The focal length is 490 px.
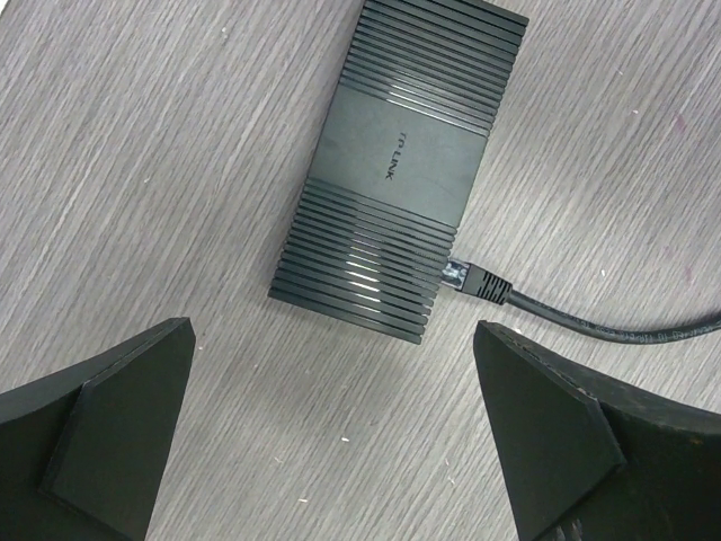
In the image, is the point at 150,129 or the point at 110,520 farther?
the point at 150,129

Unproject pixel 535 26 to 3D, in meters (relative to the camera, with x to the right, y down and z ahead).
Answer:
(0.080, -0.111, 0.224)

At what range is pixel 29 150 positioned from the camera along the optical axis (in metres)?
0.203

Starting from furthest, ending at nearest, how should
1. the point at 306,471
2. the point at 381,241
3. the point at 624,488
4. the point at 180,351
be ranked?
the point at 306,471
the point at 381,241
the point at 180,351
the point at 624,488

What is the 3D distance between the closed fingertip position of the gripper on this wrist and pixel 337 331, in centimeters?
7.3

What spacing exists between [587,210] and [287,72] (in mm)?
151

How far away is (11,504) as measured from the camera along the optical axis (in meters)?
0.067

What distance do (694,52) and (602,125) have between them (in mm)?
57

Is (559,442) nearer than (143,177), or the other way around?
(559,442)

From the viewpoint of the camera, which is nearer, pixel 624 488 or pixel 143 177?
pixel 624 488

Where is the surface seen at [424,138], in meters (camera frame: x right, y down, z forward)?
(0.025, -0.053, 0.195)

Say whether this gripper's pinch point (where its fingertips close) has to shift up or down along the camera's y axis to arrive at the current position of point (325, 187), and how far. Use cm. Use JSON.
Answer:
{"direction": "up", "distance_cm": 5.1}

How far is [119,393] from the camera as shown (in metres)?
0.100

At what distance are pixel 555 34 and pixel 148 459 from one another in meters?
0.236

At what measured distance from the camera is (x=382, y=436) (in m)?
0.226

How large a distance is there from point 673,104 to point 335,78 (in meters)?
0.159

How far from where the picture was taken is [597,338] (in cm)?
22.9

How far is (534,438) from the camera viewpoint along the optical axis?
4.19 inches

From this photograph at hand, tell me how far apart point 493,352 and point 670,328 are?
0.154 meters

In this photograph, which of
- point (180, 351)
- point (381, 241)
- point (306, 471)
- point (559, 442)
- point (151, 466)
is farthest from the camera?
point (306, 471)

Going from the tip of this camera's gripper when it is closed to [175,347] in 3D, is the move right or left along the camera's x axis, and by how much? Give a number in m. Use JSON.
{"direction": "left", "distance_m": 0.042}

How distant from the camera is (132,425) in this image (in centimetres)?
10.6

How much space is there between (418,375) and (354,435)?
0.133 ft

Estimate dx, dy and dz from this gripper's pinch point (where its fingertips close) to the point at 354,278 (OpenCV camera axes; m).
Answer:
(0.007, -0.015, 0.044)

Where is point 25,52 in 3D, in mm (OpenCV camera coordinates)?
(-144, -94, 201)

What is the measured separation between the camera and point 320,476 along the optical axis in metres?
0.224

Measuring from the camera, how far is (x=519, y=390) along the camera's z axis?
0.374 feet
